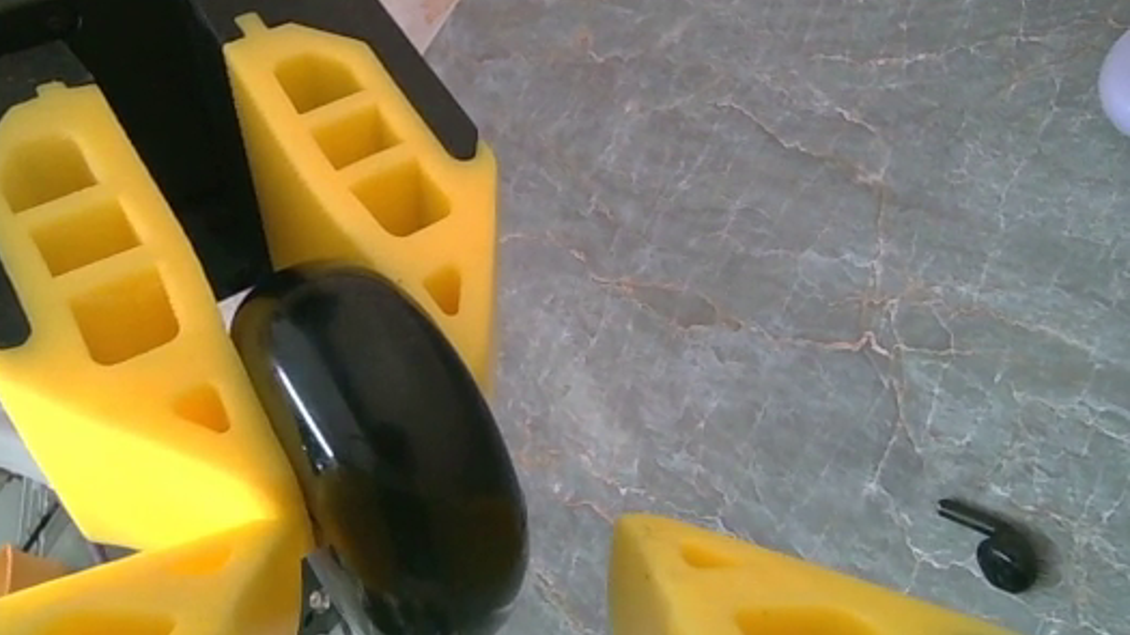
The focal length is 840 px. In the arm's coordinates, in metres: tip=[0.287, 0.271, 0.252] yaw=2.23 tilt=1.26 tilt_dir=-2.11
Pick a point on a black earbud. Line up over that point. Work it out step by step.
Black earbud: pixel (1008, 560)
Spot straight below the gripper: (453, 552)
Error right in the picture ≈ -0.009 m (as if seen from straight overhead; perspective puts the point's pixel right of the landing spot)
Error up in the picture ≈ 0.042 m
Picture right, in the arm's axes = (cos(yaw), sin(yaw)) = (cos(2.23), sin(2.23)) = (-0.612, 0.790)
Picture up, in the arm's axes = (-sin(yaw), cos(yaw)) = (-0.790, -0.612)
Move = error right * picture right + error up * picture up = -0.009 * (-0.612, 0.790) + 0.042 * (-0.790, -0.612) = (-0.028, -0.033) m
New position = tip + move = (0.287, 0.271) + (-0.028, -0.033) = (0.259, 0.238) m
Length of the move = sqrt((-0.028)^2 + (-0.033)^2) = 0.043 m
Already lined up (within 0.02 m)? 0.043 >= 0.02, so no
